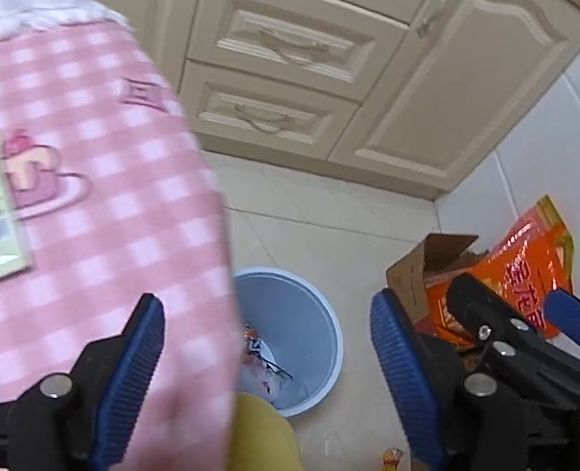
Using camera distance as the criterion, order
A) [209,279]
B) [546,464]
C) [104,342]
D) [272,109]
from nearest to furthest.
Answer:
[546,464] → [104,342] → [209,279] → [272,109]

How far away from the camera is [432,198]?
1.303 metres

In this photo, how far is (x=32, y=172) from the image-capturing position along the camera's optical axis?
173mm

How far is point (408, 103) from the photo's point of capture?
0.945m

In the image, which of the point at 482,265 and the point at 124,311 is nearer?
the point at 124,311

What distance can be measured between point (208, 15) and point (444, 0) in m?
0.464

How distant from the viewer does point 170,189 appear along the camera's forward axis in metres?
0.194

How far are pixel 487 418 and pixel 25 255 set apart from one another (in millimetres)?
170

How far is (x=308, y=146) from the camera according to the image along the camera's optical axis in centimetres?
108.4

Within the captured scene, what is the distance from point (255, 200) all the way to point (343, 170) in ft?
0.860

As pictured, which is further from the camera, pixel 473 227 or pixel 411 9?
pixel 473 227

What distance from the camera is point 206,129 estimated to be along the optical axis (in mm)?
1031

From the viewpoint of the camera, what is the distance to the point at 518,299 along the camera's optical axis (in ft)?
2.735

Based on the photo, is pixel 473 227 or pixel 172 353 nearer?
pixel 172 353

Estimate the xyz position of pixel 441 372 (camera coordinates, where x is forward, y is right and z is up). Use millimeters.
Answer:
(88, 33, -31)

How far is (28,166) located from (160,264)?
0.265ft

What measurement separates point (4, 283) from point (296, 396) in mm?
685

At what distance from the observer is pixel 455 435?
0.071 metres

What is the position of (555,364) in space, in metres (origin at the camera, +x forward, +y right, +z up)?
(0.106, 0.078, -0.040)

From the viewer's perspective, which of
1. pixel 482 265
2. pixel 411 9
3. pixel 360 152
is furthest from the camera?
pixel 360 152

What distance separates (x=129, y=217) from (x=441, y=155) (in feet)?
3.509

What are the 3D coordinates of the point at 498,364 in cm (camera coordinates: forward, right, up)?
(10.7, 5.8, -3.7)

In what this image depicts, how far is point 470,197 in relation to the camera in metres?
1.153
